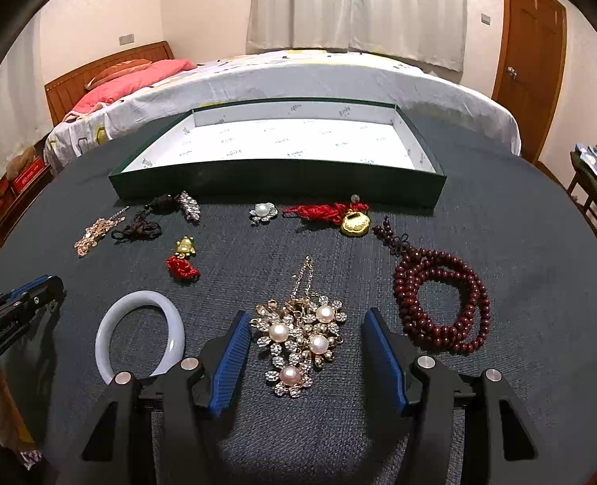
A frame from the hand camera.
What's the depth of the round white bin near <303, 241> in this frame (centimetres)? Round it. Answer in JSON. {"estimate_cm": null}
Could you estimate how far the dark cloth near <265, 445> is from the camera (centimetres)? Round it. Answer in JSON. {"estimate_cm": 8}
Find a green tray and give the pixel. Answer in JSON. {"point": [281, 180]}
